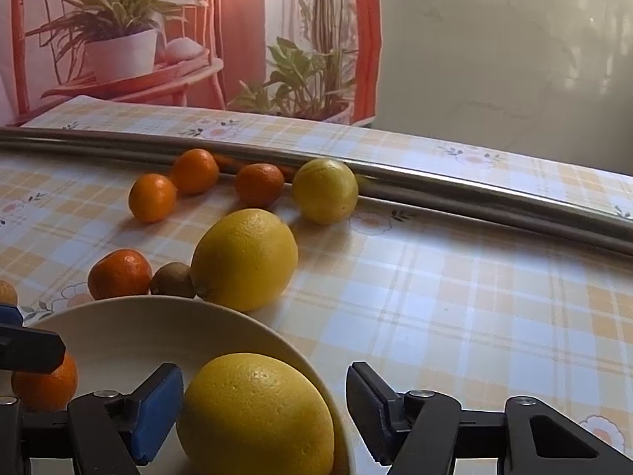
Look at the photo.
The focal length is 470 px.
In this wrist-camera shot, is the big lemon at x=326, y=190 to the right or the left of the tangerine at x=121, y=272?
Right
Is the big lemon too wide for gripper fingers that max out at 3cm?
Yep
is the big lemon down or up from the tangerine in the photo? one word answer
Up
